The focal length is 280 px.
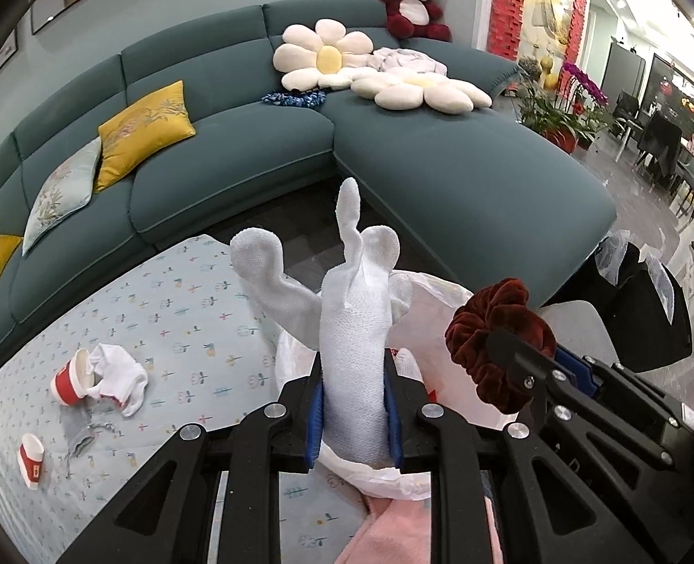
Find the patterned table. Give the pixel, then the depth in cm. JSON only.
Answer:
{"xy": [167, 315], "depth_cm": 34.1}

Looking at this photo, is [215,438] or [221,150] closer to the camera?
[215,438]

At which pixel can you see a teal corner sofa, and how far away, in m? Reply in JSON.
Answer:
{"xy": [444, 177], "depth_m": 0.570}

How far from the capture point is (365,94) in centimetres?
82.0

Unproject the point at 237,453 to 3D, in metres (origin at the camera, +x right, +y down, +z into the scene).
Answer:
(-0.027, 0.042, 0.057)

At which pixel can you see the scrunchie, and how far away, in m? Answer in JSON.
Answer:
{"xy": [470, 332], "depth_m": 0.143}

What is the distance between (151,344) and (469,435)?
39.4 cm

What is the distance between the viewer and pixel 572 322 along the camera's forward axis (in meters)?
0.491

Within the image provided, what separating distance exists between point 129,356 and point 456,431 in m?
0.394

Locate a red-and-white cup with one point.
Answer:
(71, 375)

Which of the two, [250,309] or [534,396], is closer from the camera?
[534,396]

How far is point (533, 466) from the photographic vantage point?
0.049m

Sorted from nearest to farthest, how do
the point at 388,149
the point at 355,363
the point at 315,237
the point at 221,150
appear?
the point at 355,363 < the point at 388,149 < the point at 221,150 < the point at 315,237

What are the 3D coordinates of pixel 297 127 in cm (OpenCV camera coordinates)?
(-15.6, -48.3, 79.0)

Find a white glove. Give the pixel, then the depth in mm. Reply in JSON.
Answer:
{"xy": [352, 334], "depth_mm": 94}

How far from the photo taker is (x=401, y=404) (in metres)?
0.080

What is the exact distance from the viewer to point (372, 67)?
1056 millimetres

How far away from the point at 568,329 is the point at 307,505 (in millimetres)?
605

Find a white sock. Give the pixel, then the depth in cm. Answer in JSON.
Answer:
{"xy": [121, 375], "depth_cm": 26.3}

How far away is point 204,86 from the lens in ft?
2.917

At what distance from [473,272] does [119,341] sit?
24.44 inches

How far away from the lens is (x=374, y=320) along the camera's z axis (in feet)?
0.329

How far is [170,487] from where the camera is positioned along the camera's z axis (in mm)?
42
